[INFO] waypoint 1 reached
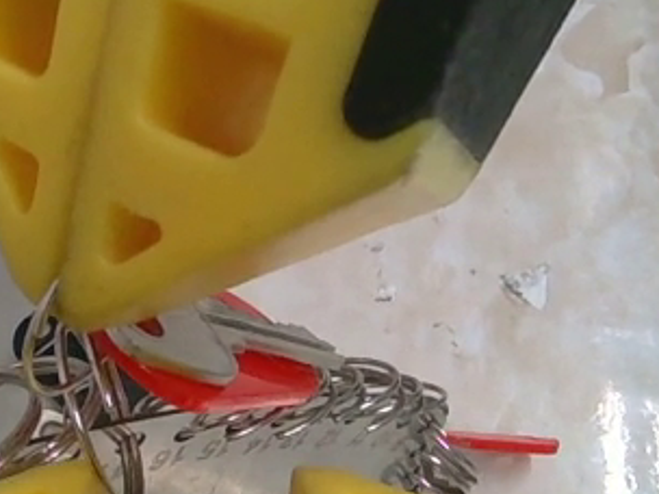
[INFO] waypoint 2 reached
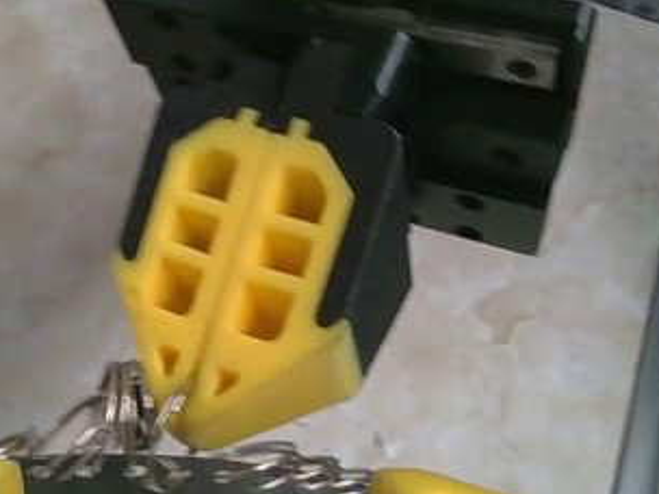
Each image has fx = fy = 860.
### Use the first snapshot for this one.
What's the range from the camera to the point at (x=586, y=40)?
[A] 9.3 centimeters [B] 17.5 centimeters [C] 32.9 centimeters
[C] 32.9 centimeters

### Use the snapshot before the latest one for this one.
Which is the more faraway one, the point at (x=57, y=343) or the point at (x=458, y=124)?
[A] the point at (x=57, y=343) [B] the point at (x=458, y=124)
[A] the point at (x=57, y=343)

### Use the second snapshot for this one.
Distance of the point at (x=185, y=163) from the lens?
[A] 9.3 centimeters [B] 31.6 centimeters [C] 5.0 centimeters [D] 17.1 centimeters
[D] 17.1 centimeters

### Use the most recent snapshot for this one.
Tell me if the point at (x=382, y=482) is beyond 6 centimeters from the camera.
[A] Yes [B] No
[A] Yes

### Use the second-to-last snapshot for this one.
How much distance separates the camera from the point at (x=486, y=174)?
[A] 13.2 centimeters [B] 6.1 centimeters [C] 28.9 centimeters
[C] 28.9 centimeters

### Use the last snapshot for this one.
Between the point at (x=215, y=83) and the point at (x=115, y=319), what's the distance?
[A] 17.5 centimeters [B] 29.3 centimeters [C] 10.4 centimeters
[B] 29.3 centimeters

